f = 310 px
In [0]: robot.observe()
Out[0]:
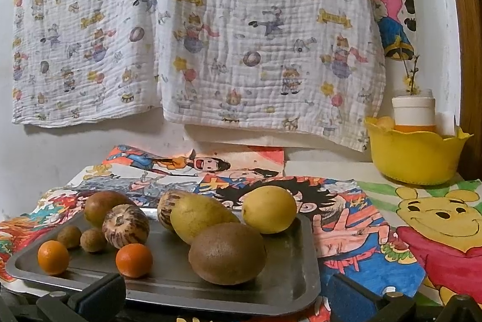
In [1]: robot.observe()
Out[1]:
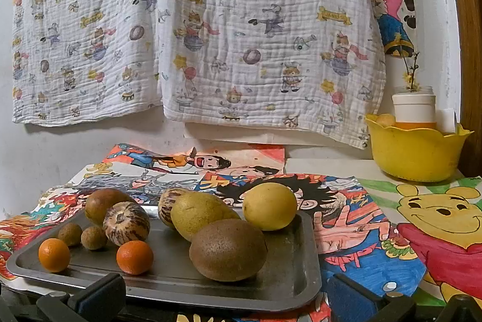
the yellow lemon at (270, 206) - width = 6.1 cm.
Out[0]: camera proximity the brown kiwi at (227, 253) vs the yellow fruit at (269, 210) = The brown kiwi.
